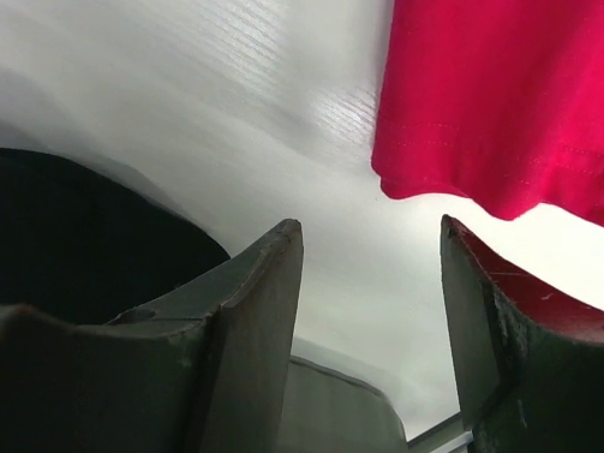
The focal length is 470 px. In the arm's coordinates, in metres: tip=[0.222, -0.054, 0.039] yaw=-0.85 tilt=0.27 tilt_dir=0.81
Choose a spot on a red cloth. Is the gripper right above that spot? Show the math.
Red cloth: at (567, 58)
Where the gripper would land: (372, 175)
Gap right in the picture ~ 0.059 m
Gap up in the picture ~ 0.048 m
Picture right, in the arm's axes = (cos(yaw), sin(yaw)) = (cos(-0.85), sin(-0.85)) = (0.660, -0.751)
Picture up, in the arm's axes = (-sin(yaw), cos(yaw)) = (0.751, 0.660)
Move = gap right * picture right + gap up * picture up = 0.059 * (0.660, -0.751) + 0.048 * (0.751, 0.660) = (0.075, -0.013) m
Target = tip + move = (0.222, -0.054) + (0.075, -0.013) = (0.297, -0.067) m
Distance to move = sqrt(0.075**2 + (-0.013)**2) = 0.076 m
Lined up (within 0.02 m)? 0.076 >= 0.02, so no
